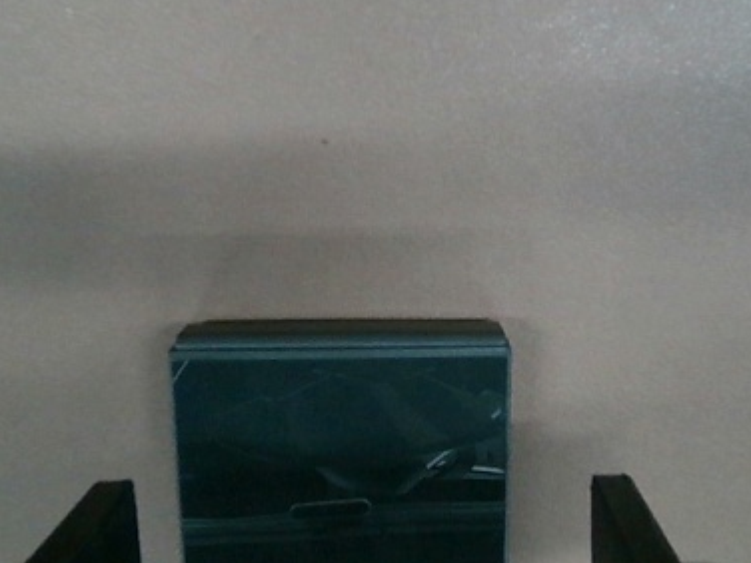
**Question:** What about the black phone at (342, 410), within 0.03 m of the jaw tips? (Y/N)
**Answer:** Y.

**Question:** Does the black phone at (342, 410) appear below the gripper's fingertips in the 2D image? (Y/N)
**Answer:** N.

